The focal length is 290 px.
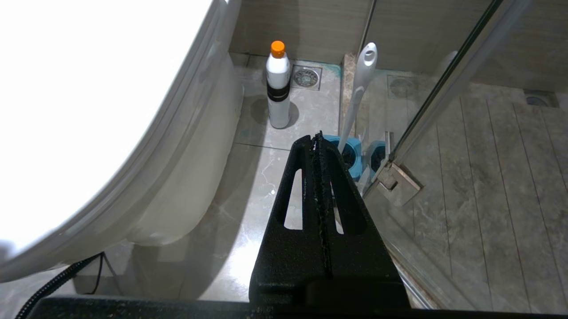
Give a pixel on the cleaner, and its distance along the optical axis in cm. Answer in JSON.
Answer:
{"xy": [278, 88], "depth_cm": 68.7}

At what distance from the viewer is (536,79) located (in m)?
0.225

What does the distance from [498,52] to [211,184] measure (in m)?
0.643

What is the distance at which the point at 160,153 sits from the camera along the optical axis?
0.367m

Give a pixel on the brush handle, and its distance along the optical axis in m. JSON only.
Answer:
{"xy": [359, 88], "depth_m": 0.424}

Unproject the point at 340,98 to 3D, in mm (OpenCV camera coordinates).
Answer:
(180, -183, 881)

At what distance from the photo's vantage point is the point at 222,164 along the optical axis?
30.50 inches

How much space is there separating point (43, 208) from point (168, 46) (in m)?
0.241

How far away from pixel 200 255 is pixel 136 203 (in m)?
0.359

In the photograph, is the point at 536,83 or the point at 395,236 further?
the point at 395,236

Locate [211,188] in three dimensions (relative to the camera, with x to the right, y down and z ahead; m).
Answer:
(-0.182, 0.080, 0.748)

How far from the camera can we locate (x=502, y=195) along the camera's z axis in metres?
0.304

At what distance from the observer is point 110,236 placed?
0.363m

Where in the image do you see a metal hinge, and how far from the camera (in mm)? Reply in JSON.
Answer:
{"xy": [397, 183], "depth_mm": 438}

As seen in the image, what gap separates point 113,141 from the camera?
319 millimetres

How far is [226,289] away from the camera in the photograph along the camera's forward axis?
64.6cm

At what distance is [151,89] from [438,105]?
33.2 centimetres

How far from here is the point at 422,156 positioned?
1.205ft

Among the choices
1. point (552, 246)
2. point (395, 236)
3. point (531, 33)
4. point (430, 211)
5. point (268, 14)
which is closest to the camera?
point (531, 33)
